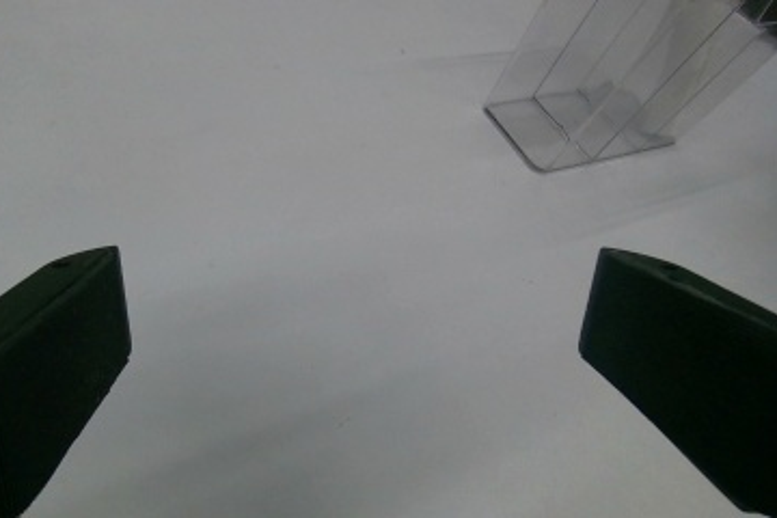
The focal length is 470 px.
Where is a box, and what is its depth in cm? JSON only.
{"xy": [622, 87], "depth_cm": 22.3}
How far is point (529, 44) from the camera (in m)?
0.25
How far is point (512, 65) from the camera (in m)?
0.26
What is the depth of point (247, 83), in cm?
25.4
